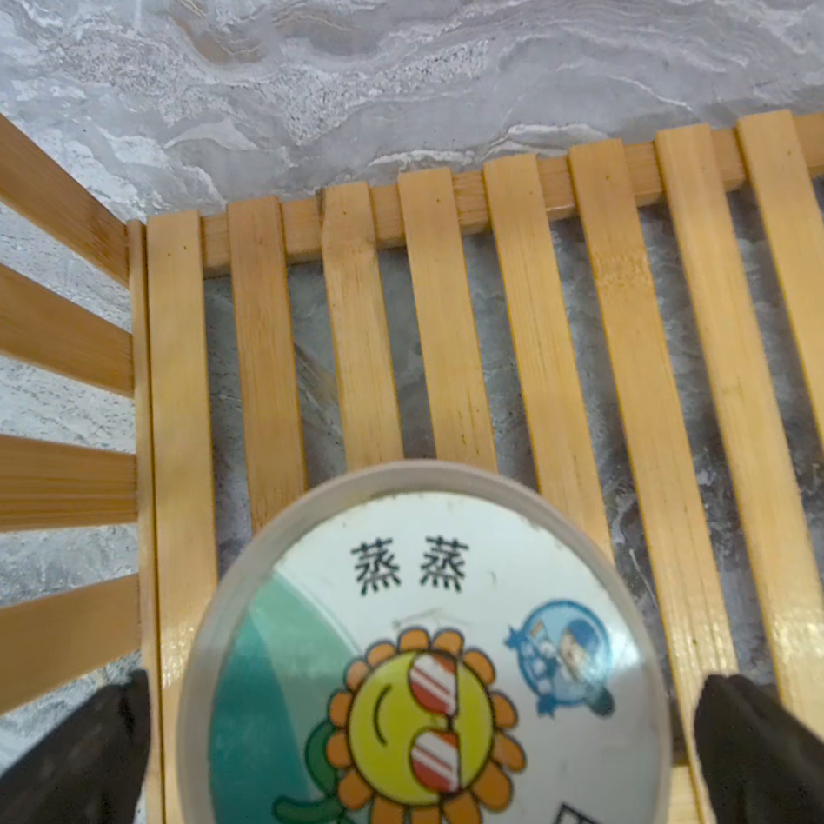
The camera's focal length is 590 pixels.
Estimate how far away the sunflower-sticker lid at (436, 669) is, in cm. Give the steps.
Actual span ~ 7.9 cm
Edge pixels: (187, 669), (660, 669)
Span in the image = 660 - 187 = 473 px
Distance from the camera = focal length * actual span / span in the image = 590 * 7.9 / 473 = 9.9 cm
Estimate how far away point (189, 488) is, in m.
0.19
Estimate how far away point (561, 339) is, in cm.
19.2
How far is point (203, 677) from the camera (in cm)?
9.7
